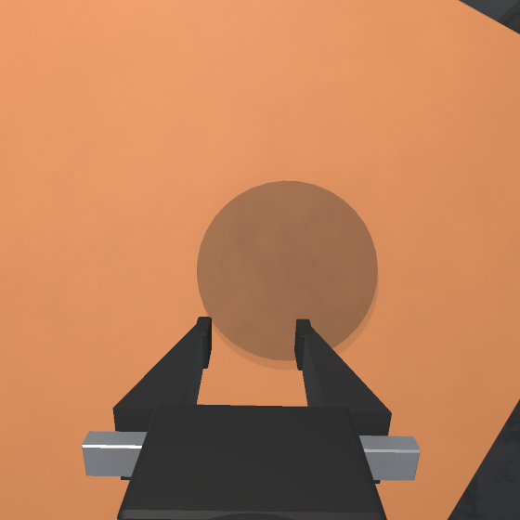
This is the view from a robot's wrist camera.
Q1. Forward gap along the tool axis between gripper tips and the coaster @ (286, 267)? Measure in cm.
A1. 3.9 centimetres

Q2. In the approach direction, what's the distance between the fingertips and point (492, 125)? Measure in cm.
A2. 6.0 centimetres

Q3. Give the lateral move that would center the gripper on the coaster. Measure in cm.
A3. 1.8 centimetres to the right

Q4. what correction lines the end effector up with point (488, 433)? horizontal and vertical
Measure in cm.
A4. 13.2 centimetres to the right, then 7.4 centimetres down

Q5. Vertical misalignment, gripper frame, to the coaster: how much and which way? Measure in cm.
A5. 1.8 centimetres up

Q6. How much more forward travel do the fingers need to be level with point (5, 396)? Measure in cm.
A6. 2.7 centimetres

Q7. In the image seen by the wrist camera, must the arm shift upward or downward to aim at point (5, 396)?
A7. down

